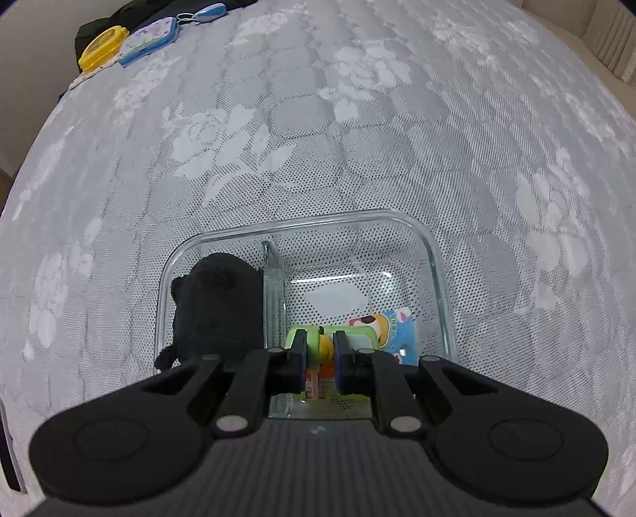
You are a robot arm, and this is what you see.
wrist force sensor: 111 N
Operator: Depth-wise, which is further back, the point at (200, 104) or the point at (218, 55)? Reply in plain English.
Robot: The more distant is the point at (218, 55).
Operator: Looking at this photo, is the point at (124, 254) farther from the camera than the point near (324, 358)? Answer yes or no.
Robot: yes
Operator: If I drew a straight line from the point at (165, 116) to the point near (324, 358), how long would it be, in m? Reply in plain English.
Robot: About 0.397 m.
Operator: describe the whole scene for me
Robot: A gripper is positioned over a clear divided container resting on a pale grey floral cover. A black plush toy sits in the left section and small colorful items are in the right one. Yellow and blue items and some dark fabric lie near the far edge.
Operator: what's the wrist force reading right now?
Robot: 111 N
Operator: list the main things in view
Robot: Black plush toy, divided clear container, small colorful items, patterned cover, yellow and blue items, gripper
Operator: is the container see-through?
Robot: Yes, you can see the fabric pattern through it.
